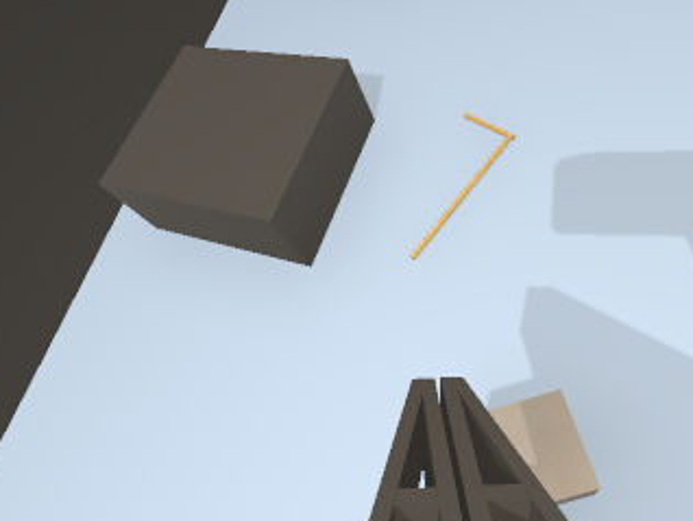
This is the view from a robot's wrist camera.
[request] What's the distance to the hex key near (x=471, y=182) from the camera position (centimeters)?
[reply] about 27.1 centimeters
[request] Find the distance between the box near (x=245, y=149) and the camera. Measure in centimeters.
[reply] about 26.5 centimeters
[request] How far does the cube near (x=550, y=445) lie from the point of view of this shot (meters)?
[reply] about 0.184 meters
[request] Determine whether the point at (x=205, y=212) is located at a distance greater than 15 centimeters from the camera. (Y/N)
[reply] Y
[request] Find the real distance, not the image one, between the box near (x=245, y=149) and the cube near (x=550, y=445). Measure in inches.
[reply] about 7.2 inches
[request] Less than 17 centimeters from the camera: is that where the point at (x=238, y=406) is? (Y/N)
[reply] N
